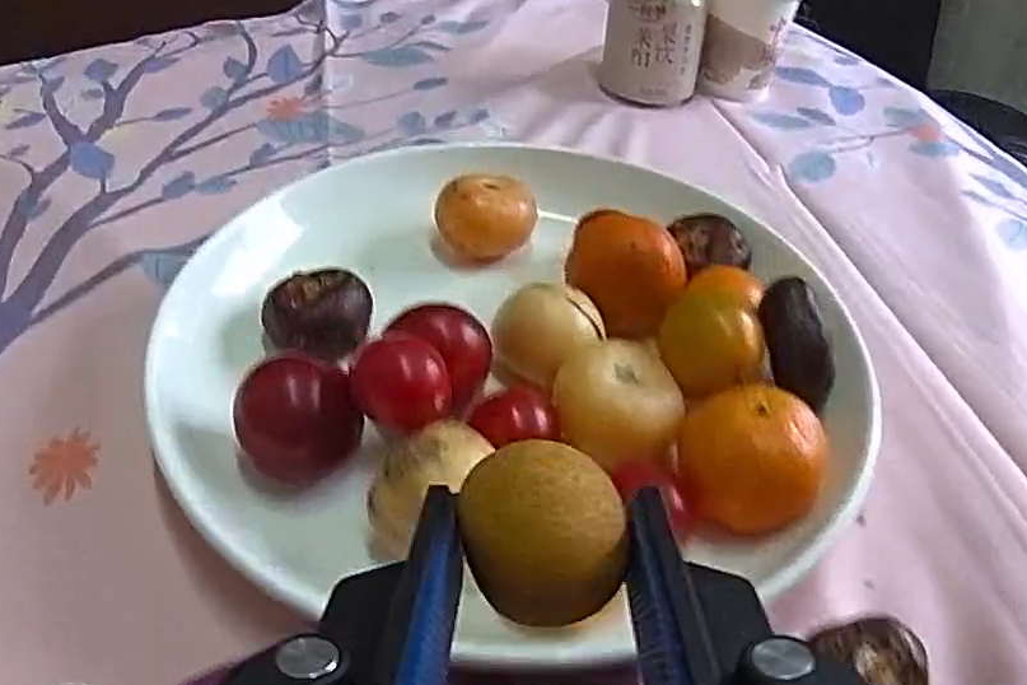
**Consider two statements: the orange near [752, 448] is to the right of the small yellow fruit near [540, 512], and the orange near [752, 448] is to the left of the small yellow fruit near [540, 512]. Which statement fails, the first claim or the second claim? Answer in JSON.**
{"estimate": "the second claim"}

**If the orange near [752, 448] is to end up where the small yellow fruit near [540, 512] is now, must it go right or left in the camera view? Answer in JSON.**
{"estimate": "left"}

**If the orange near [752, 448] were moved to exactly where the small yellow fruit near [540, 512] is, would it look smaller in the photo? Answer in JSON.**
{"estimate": "no"}

